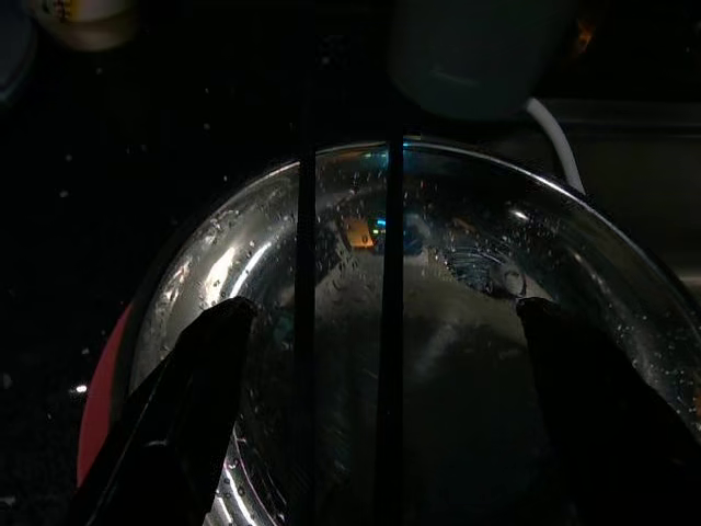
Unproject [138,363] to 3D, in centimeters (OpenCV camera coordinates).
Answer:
(-6.0, 2.9, 12.6)

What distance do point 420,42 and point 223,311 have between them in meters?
0.233

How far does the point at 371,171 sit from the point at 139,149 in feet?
0.595

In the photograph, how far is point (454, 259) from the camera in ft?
0.581

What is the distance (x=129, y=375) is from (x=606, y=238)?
0.161m

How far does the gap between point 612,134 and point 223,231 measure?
0.329 metres

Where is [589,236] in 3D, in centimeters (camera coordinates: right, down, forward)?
(8.7, -0.8, 16.3)

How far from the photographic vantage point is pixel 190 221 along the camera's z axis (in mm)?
152

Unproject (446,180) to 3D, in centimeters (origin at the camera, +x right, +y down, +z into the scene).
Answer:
(3.7, -3.1, 17.8)

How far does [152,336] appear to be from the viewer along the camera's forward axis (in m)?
0.133

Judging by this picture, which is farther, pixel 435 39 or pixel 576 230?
pixel 435 39

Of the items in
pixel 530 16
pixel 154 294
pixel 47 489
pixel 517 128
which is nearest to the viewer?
pixel 154 294

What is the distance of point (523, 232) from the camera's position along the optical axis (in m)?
0.174

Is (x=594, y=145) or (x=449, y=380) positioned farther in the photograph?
(x=594, y=145)

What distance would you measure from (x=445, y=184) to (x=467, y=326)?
56 millimetres

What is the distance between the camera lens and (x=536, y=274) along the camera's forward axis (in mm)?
173

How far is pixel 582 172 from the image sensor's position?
34.3 cm

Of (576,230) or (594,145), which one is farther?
(594,145)

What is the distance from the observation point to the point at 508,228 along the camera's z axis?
0.574 ft

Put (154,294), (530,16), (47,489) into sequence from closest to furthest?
(154,294) < (47,489) < (530,16)

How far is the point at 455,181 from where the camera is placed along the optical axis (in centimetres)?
17.7

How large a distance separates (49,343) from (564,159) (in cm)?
35.0

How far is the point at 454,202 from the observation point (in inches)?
7.01
